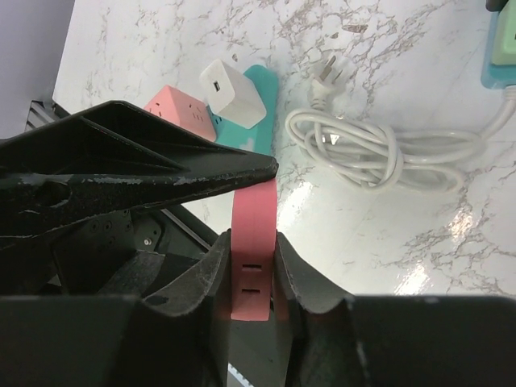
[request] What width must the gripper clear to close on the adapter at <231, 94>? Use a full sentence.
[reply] The adapter at <231, 94> has a width of 7.5 cm.
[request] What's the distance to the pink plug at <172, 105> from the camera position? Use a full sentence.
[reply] The pink plug at <172, 105> lies at roughly 33.7 cm from the camera.
